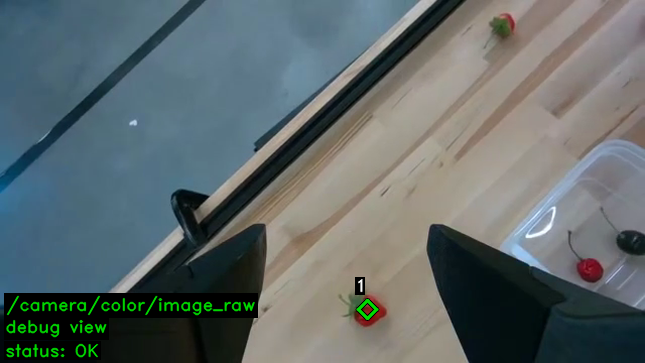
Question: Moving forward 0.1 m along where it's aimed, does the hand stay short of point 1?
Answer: Yes

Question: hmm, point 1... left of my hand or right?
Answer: My answer: right.

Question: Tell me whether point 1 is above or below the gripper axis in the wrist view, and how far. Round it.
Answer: 0.19 m down.

